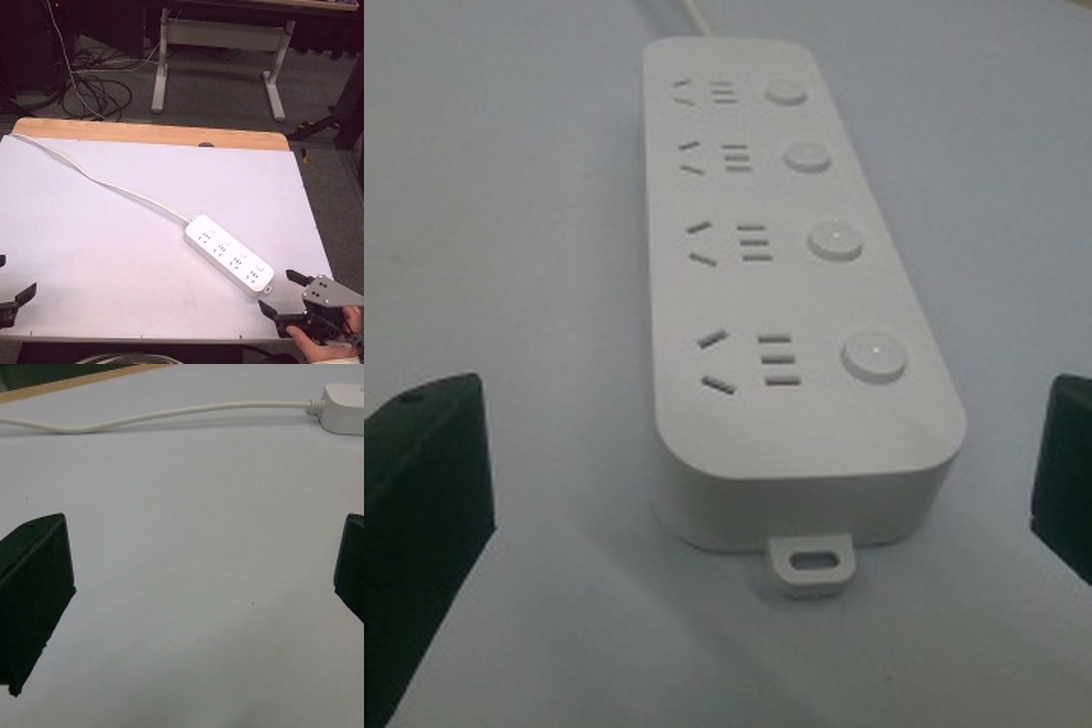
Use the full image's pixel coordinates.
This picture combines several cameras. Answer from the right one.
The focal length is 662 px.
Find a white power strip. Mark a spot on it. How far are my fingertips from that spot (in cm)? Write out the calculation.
Where the fingertips would meet: pixel (739, 402), depth ≈ 11.2 cm
White power strip: pixel (787, 286), depth ≈ 16.5 cm
Ahead = object depth - fingertip depth = 16.5 - 11.2 = 5.3 cm
Right of the fingertips ≈ 1.6 cm
Down from the fingertips ≈ -2.6 cm
Distance = √(ahead² + right² + down²) = √(5.3² + 1.6² + (-2.6)²) = 6.1 cm
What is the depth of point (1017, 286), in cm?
22.1
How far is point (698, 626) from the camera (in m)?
0.14
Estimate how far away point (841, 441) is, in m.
0.14
